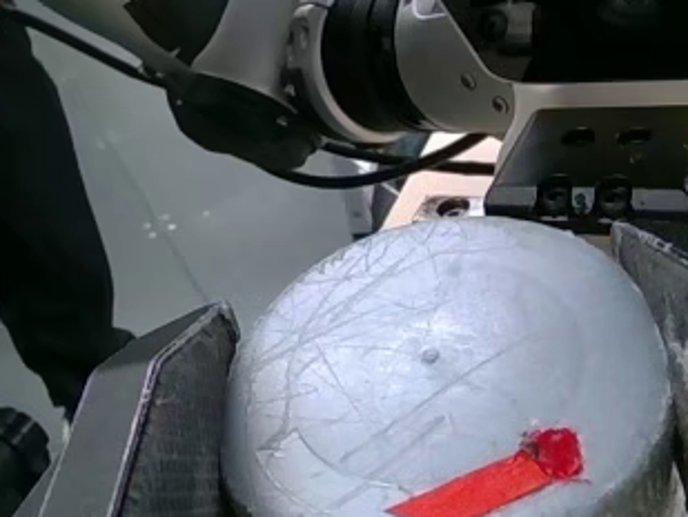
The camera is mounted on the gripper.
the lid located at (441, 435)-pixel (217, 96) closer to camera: The lid located at (441, 435).
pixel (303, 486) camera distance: 7.9 cm.
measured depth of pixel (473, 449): 7.7 cm.
